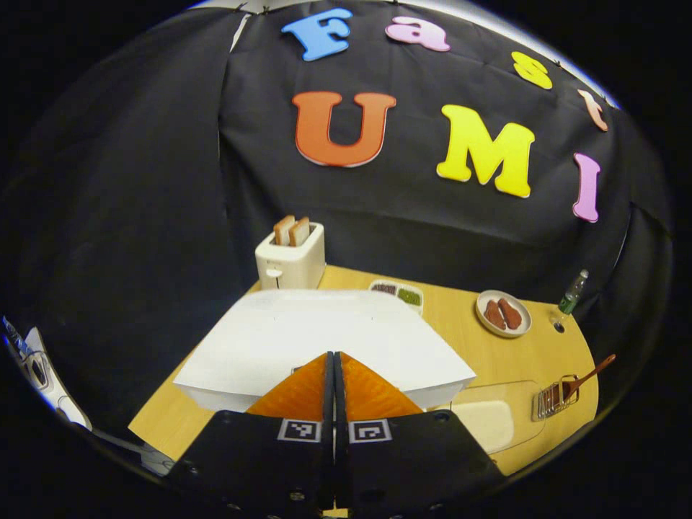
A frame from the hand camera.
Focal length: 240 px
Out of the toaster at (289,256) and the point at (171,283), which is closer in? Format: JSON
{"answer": "toaster at (289,256)"}
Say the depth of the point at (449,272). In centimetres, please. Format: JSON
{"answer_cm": 71.6}
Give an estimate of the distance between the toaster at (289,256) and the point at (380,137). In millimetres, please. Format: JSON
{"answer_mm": 458}
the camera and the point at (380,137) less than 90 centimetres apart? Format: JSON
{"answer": true}
